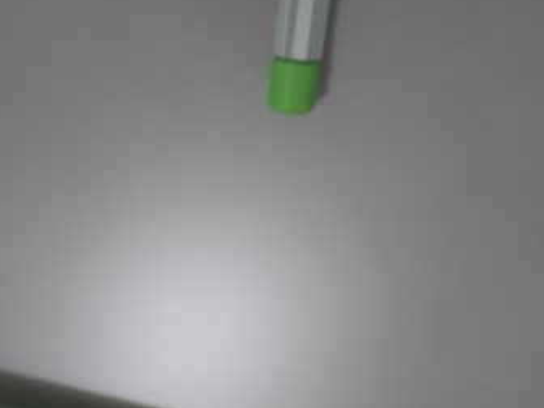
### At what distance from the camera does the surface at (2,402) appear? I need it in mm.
217 mm

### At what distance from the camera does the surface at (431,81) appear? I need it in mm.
178 mm

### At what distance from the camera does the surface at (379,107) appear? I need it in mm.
181 mm

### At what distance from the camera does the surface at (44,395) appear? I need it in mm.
214 mm

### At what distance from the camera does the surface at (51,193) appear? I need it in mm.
200 mm

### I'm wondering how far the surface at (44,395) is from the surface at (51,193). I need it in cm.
5.0 cm

